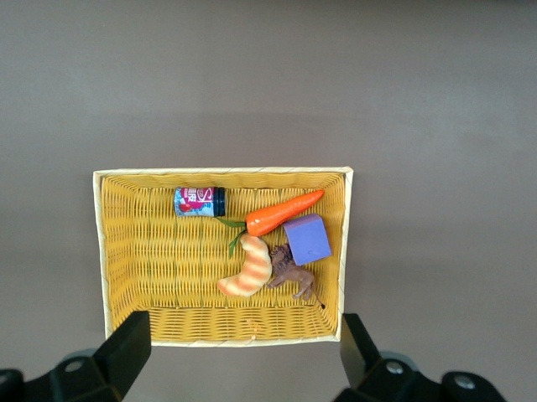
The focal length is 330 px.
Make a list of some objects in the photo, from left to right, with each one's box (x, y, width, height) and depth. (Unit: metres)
- yellow wicker basket: [94, 168, 259, 179]; 0.565 m
- small gum bottle: [174, 187, 52, 30]; 0.505 m
- orange toy carrot: [216, 189, 109, 67]; 0.529 m
- toy croissant: [217, 234, 55, 62]; 0.539 m
- brown lion figurine: [267, 244, 58, 65]; 0.548 m
- purple block: [284, 214, 47, 51]; 0.515 m

